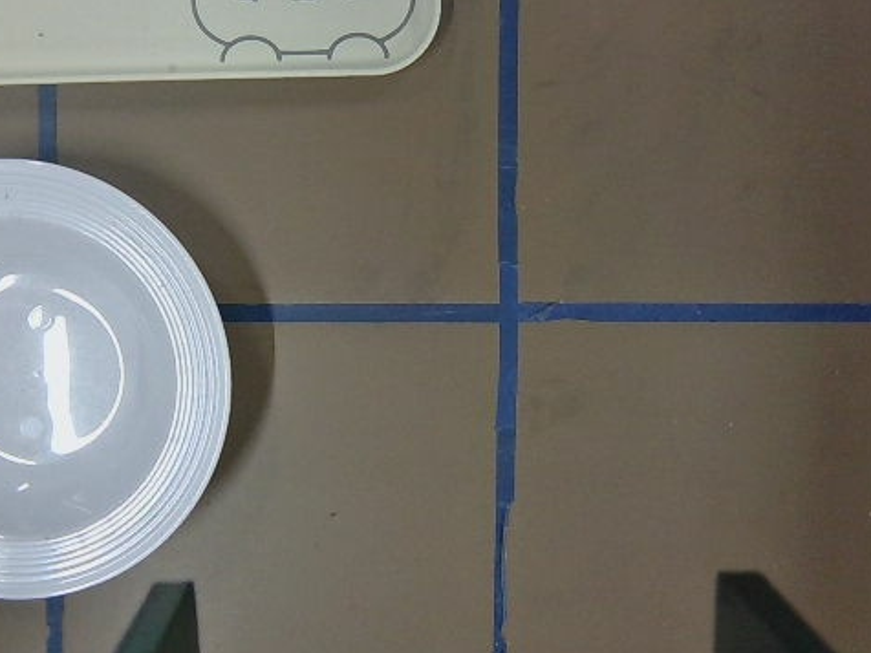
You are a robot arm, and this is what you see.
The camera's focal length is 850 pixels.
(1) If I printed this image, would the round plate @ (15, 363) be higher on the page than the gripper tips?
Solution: Yes.
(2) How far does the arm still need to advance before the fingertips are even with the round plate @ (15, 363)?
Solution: Ignoring sideways offset, the round plate is ahead of the fingertips along the tool axis by 11.4in.
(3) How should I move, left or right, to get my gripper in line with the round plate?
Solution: Relative to the end effector, the round plate falls on the left.
